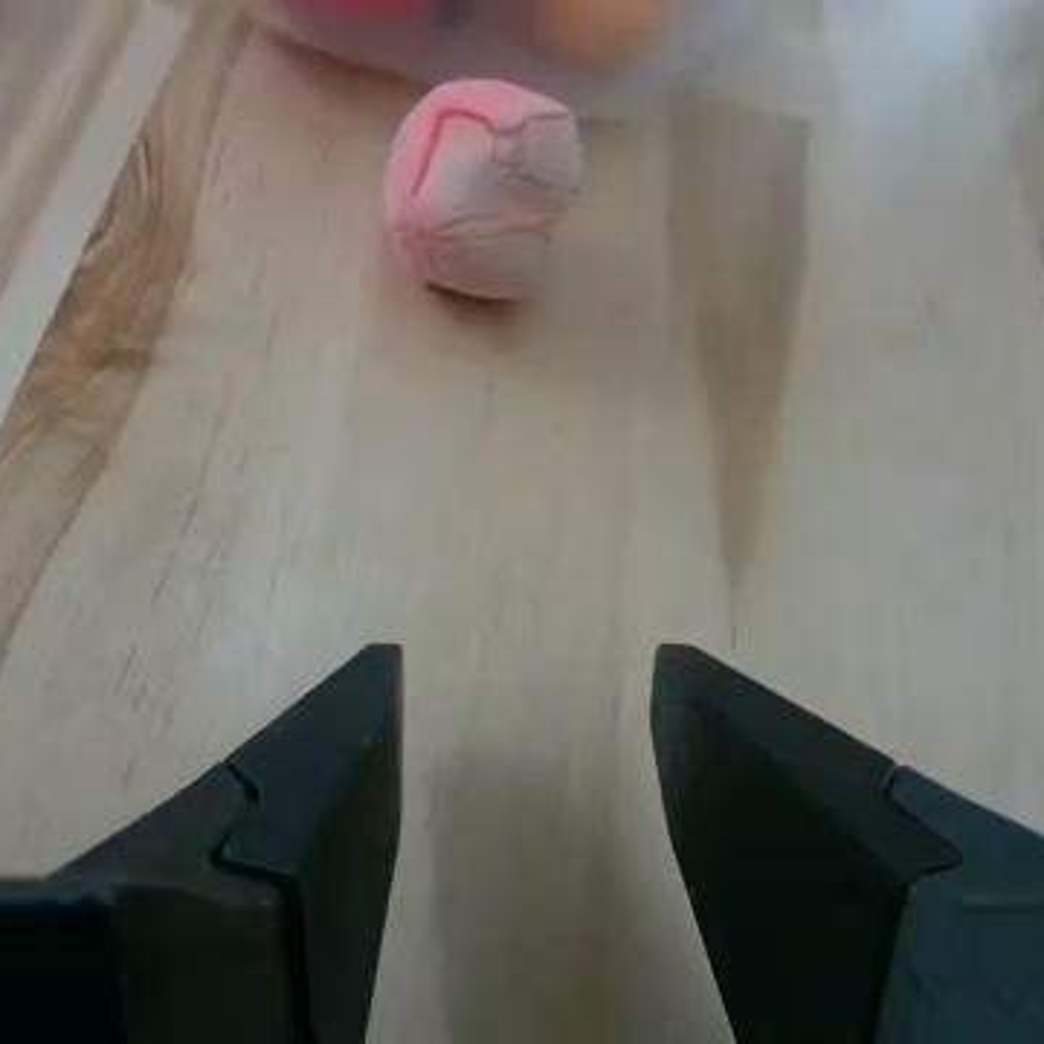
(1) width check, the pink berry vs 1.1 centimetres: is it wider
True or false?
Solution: true
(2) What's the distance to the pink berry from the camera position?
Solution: Roughly 13.4 centimetres.
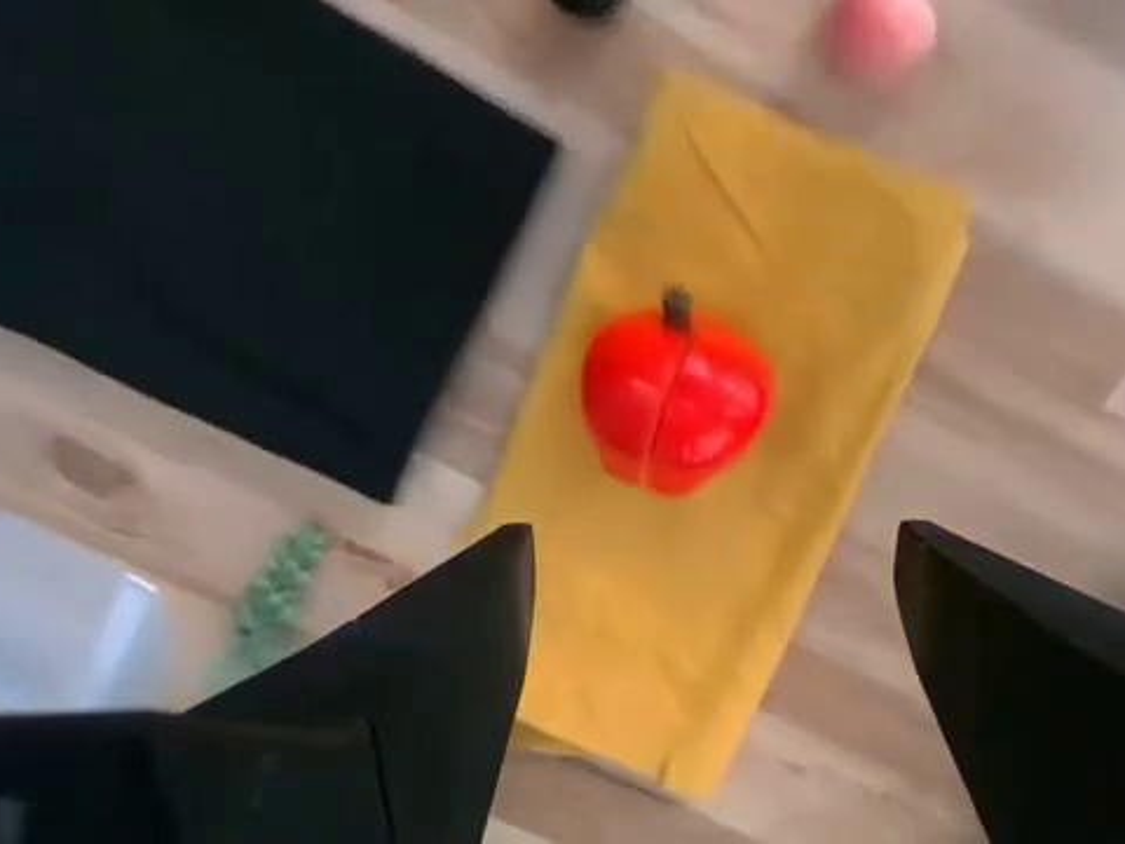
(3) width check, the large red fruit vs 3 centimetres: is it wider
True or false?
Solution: true
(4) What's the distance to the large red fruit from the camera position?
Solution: Roughly 22.2 centimetres.
